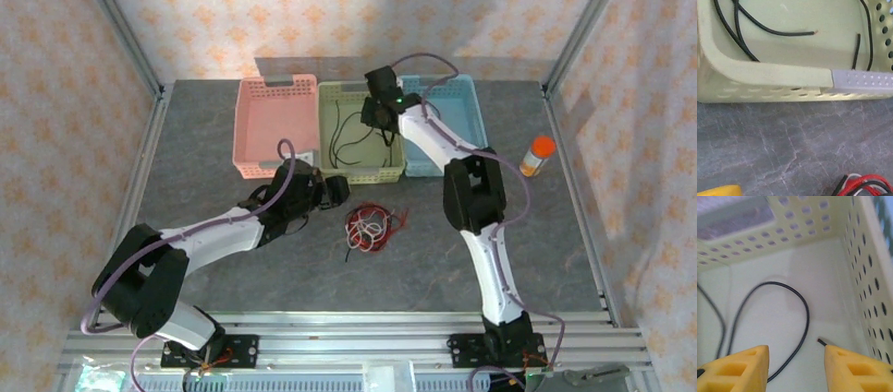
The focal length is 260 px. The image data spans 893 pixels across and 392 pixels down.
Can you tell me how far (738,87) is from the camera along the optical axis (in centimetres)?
15.3

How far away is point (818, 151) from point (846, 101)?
6.1 centimetres

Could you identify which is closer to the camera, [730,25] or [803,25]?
[730,25]

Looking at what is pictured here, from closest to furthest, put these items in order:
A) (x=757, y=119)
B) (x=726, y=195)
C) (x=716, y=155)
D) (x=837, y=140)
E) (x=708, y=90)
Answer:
(x=726, y=195)
(x=708, y=90)
(x=716, y=155)
(x=757, y=119)
(x=837, y=140)

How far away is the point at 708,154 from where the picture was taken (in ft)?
0.587

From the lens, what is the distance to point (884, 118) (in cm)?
26.4

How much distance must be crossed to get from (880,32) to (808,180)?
17.9cm

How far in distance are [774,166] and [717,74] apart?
9.4cm

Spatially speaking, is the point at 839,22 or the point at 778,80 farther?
the point at 839,22

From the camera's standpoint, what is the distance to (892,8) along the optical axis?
0.266m

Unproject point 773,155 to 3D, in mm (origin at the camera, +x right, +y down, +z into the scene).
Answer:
(-16, 45, 199)

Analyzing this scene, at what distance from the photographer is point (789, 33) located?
0.231 metres

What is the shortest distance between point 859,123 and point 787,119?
0.254 ft

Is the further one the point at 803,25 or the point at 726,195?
the point at 803,25

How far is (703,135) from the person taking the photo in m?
0.181

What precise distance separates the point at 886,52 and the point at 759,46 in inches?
5.46

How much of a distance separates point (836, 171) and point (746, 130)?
86mm

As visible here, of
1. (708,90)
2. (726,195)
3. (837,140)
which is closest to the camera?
(726,195)

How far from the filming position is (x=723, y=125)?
0.190m

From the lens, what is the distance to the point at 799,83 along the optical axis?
126 millimetres

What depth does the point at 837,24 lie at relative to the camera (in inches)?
10.55

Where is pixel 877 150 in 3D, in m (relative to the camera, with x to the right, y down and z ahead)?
(0.083, 0.052, 0.247)

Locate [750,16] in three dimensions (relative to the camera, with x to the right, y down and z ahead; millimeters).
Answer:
(-36, -67, 217)
